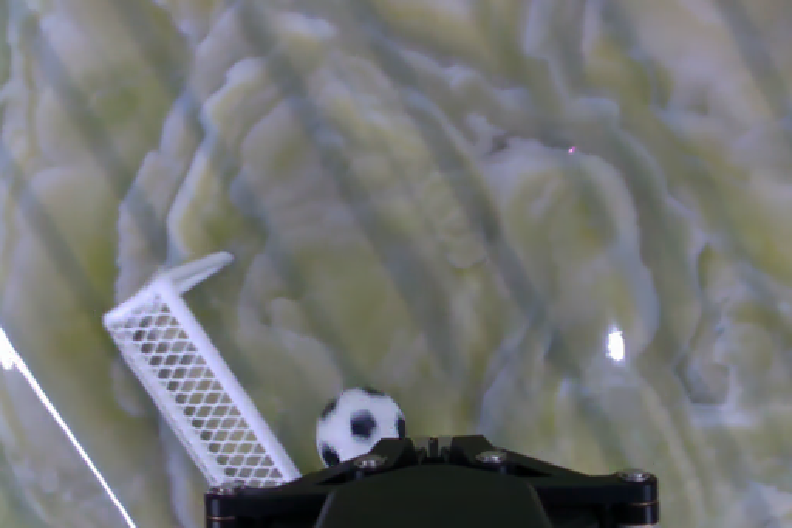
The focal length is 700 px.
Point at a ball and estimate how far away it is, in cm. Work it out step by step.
Position in the image: (362, 420)
Edge pixels: (316, 439), (397, 404)
Apparent size = sqrt((397 - 316)^2 + (439 - 404)^2) = 88 px
True size ≈ 3.8 cm
Depth = focal length * true size / apparent size = 700 * 3.8 / 88 = 30.2 cm
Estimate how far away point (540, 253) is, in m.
0.279
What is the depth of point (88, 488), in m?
0.307
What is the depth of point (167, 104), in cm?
28.1
